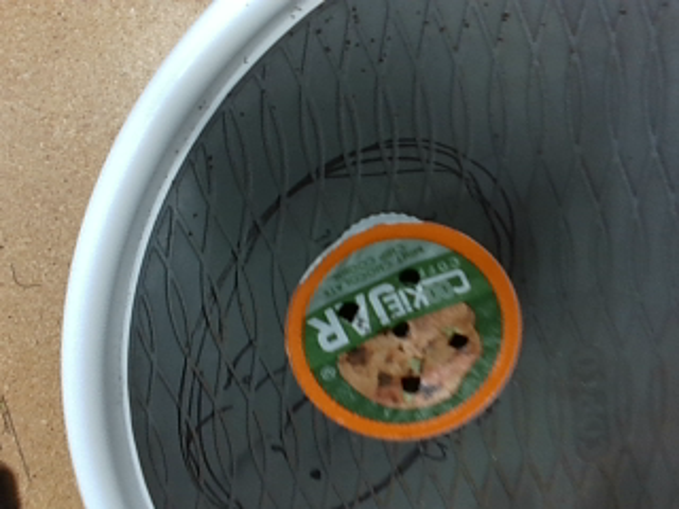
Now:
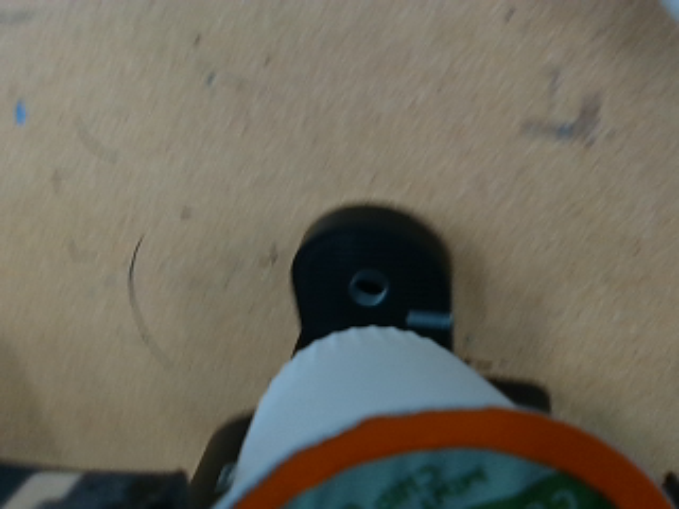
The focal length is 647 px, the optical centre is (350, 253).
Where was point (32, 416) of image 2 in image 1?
out of view
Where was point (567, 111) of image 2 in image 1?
out of view
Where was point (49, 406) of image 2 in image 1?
out of view
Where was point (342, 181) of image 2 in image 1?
out of view
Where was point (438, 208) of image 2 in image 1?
out of view
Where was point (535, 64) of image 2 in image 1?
out of view
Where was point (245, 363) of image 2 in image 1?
out of view
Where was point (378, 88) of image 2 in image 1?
out of view
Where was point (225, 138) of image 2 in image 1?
out of view
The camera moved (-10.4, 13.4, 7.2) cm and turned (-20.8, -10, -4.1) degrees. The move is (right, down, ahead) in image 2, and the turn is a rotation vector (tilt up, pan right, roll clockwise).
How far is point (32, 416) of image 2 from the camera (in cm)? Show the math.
Same point in image 1: out of view, so can't triangulate
Depth by eye ≈ 72.9 cm
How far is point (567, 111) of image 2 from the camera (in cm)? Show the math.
Same point in image 1: out of view, so can't triangulate
Depth by eye ≈ 39.8 cm
